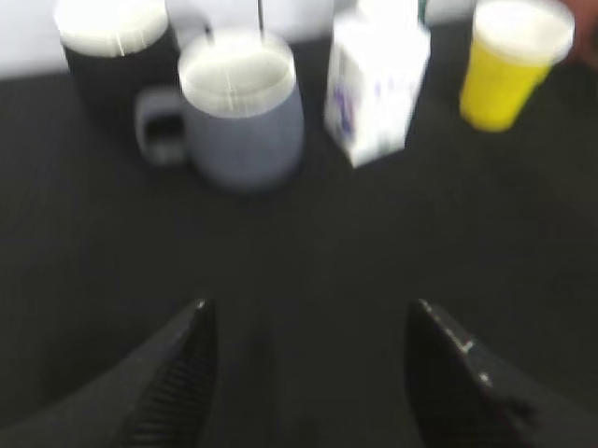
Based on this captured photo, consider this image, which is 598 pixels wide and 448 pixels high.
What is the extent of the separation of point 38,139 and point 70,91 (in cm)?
6.4

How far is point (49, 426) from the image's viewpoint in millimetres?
63

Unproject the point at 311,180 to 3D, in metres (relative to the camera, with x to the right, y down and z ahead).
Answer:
(0.010, -0.021, 0.352)

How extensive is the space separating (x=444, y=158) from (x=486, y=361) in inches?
12.02

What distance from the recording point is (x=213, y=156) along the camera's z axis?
0.315 metres

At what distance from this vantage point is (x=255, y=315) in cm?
28.6

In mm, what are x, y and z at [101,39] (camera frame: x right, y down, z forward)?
(-153, -131, 359)

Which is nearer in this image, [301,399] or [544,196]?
[301,399]

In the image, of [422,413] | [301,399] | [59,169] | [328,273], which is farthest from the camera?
[59,169]

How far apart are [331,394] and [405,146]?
0.207m

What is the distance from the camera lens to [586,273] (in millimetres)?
304

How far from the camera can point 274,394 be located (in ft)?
0.845

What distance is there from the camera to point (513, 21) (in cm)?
37.5

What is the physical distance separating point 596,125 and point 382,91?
207 mm

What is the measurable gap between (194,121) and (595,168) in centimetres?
30.6

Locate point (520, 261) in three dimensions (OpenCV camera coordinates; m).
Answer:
(0.148, 0.036, 0.309)

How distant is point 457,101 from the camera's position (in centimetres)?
40.9

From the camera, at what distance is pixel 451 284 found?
0.981 ft

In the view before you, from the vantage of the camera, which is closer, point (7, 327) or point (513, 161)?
point (7, 327)

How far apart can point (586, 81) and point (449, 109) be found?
0.456ft

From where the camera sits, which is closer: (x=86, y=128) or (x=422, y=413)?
(x=422, y=413)

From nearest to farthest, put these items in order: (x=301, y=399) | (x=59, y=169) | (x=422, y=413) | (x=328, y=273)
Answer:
(x=422, y=413) → (x=301, y=399) → (x=328, y=273) → (x=59, y=169)

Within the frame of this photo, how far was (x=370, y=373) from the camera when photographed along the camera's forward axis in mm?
265
